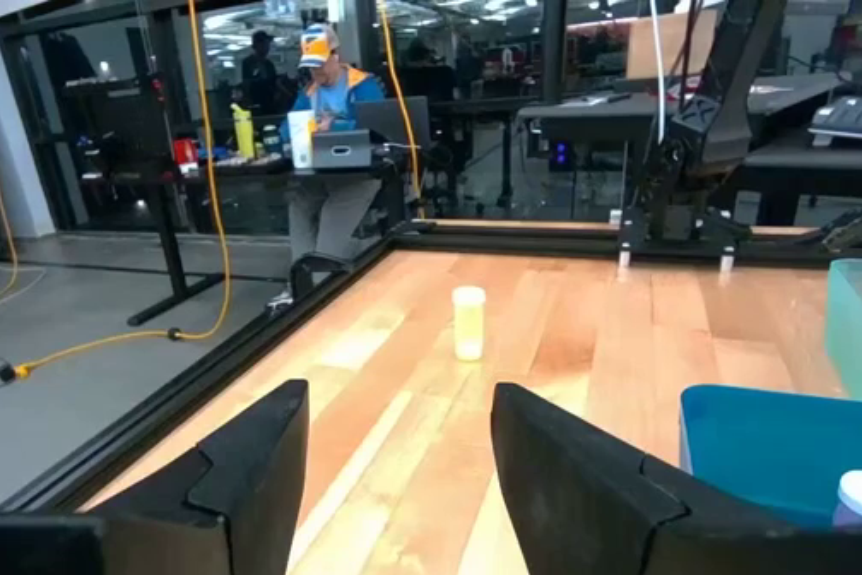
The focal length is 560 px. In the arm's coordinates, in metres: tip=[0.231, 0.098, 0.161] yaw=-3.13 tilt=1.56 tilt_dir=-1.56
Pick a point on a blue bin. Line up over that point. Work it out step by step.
Blue bin: at (772, 444)
Where the gripper would land: below the picture
Offset right in the picture ≈ 0.206 m
Offset up in the picture ≈ 0.154 m
Picture right, in the arm's axes = (cos(yaw), sin(yaw)) = (cos(-3.13), sin(-3.13)) = (-1.000, -0.012)
Picture up, in the arm's axes = (-sin(yaw), cos(yaw)) = (0.012, -1.000)
Move = offset right × picture right + offset up × picture up = 0.206 × (-1.000, -0.012) + 0.154 × (0.012, -1.000) = (-0.204, -0.156) m
Goal = tip + move = (0.231, 0.098) + (-0.204, -0.156) = (0.027, -0.058) m
Length of the move = √((-0.204)² + (-0.156)²) = 0.257 m
Lined up to begin with (within 0.02 m)? 0.257 ≥ 0.02, so no
